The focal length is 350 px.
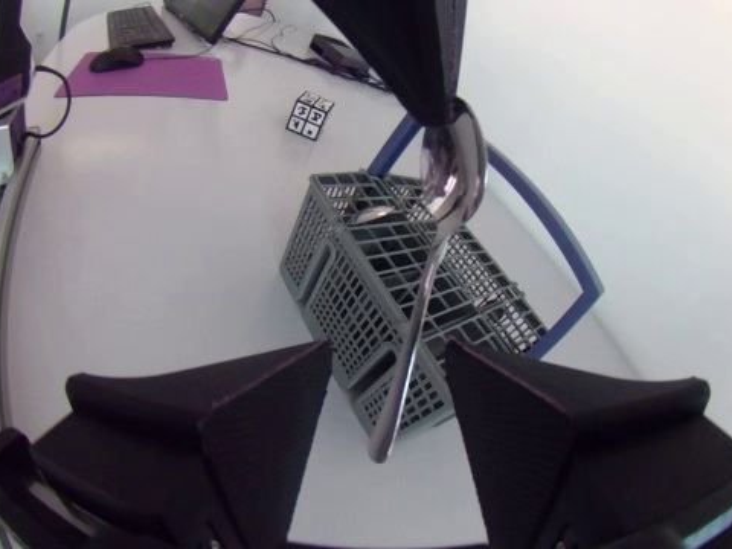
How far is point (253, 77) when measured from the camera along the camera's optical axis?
26.16 inches

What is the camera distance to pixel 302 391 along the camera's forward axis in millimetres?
100

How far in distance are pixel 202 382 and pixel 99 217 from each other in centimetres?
34.5

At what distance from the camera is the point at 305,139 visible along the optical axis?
564 mm

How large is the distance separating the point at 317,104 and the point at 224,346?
1.430 ft

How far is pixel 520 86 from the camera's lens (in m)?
0.67

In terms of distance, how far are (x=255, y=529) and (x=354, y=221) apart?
226 millimetres

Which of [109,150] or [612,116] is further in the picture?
[612,116]

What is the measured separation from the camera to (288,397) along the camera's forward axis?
0.293 ft

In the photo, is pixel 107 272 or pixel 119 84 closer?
pixel 107 272

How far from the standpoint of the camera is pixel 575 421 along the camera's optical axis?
4.4 centimetres

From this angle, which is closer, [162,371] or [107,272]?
[162,371]

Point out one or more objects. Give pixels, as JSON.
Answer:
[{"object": "spoon", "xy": [432, 267]}]

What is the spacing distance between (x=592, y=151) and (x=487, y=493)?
730 millimetres

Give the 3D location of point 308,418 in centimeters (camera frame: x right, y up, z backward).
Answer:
(-1.9, -4.8, -10.7)

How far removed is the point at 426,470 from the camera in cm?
27.5

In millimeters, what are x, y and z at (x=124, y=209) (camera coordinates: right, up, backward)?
(-268, 67, -310)

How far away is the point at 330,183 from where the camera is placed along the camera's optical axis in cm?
29.1
